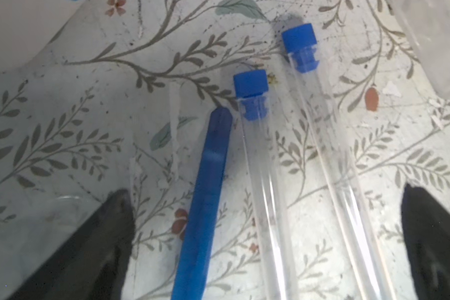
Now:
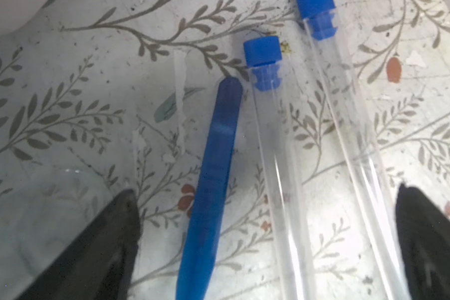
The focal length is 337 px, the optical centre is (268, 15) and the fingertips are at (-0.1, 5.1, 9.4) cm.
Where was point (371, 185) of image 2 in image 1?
[351, 208]
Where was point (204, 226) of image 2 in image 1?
[196, 247]
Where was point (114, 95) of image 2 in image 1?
[113, 125]
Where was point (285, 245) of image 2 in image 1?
[272, 266]
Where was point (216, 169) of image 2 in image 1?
[208, 194]
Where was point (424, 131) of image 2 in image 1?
[400, 156]
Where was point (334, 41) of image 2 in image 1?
[316, 73]
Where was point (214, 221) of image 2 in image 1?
[205, 243]
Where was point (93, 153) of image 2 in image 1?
[92, 180]
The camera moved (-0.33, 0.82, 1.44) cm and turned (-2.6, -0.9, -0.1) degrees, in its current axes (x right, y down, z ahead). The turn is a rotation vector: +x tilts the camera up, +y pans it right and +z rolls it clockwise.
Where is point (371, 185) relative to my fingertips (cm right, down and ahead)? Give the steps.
Match in image 1: (351, 208)
Lens distortion: small
Without the rotation = (351, 208) rotated by (2.6, 0.9, 0.1) degrees = (354, 189)
Parallax in x = 354 − 371 = -17 px
Pixels from centre = 354 − 268 = 86 px
Depth = (focal length × move right − pixels from centre × move ahead) ÷ parallax = (337 × (-0.33) − 86 × 1.44) ÷ (-17) = (-111.21 − 123.84) ÷ (-17) = -235.05 ÷ (-17) = 13.8 cm
Right of the camera ≈ 4.2 cm
Down from the camera ≈ 6.5 cm
Offset = (right, down, depth) − fingertips = (4.2, 6.5, 13.8) − (-0.1, 5.1, 9.4) = (4.3, 1.4, 4.4) cm
Between the fingers? no
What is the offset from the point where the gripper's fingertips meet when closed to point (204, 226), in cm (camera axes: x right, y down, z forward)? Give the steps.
Match in image 1: (196, 247)
Lens distortion: small
Without the rotation = (196, 247) rotated by (2.6, 0.9, 0.1) degrees = (203, 224)
Parallax in y = 224 − 226 = -2 px, too small to triangulate
Depth ≈ 12.7 cm
Right of the camera ≈ -2.4 cm
Down from the camera ≈ 7.4 cm
Offset = (right, down, depth) − fingertips = (-2.4, 7.4, 12.7) − (-0.1, 5.1, 9.4) = (-2.3, 2.3, 3.3) cm
Between the fingers? no
